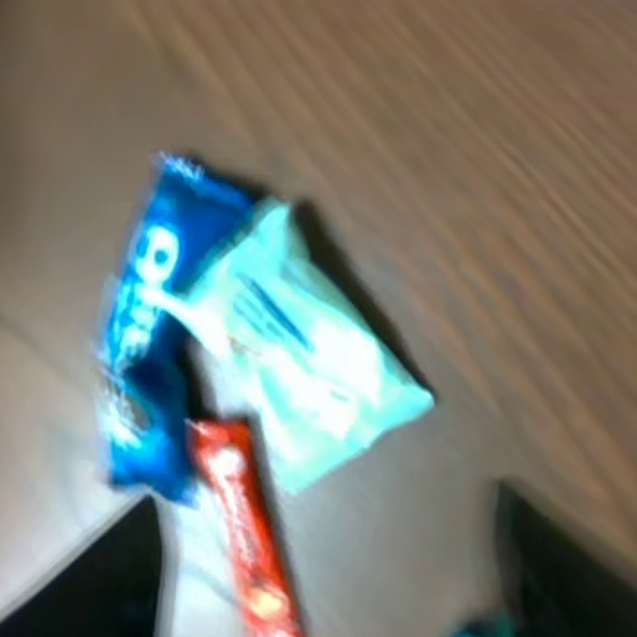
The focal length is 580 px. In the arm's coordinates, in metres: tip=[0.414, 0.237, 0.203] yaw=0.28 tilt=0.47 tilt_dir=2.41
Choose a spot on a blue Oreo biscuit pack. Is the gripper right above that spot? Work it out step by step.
Blue Oreo biscuit pack: pixel (198, 214)
Spot straight below the gripper: (425, 377)
Gap right in the image ≈ -0.116 m
Gap up in the image ≈ 0.083 m
Image right, in the arm's axes = (cos(yaw), sin(yaw)) = (cos(0.28), sin(0.28)) = (0.961, 0.276)
Image up, in the arm's axes = (-sin(yaw), cos(yaw)) = (-0.276, 0.961)
Move = gap right · image right + gap up · image up = -0.116 · (0.961, 0.276) + 0.083 · (-0.276, 0.961) = (-0.134, 0.048) m
Goal = tip + move = (0.414, 0.237) + (-0.134, 0.048) = (0.280, 0.285) m
Length of the move = √((-0.134)² + 0.048²) = 0.142 m
Lined up (within 0.02 m)? 0.142 ≥ 0.02, so no
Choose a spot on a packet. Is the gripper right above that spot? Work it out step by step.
Packet: pixel (266, 311)
Spot straight below the gripper: (425, 377)
Gap right in the image ≈ -0.075 m
Gap up in the image ≈ 0.033 m
Image right, in the arm's axes = (cos(yaw), sin(yaw)) = (cos(0.28), sin(0.28)) = (0.961, 0.276)
Image up, in the arm's axes = (-sin(yaw), cos(yaw)) = (-0.276, 0.961)
Move = gap right · image right + gap up · image up = -0.075 · (0.961, 0.276) + 0.033 · (-0.276, 0.961) = (-0.081, 0.011) m
Goal = tip + move = (0.414, 0.237) + (-0.081, 0.011) = (0.333, 0.248) m
Length of the move = √((-0.081)² + 0.011²) = 0.082 m
Lined up (within 0.02 m)? 0.082 ≥ 0.02, so no
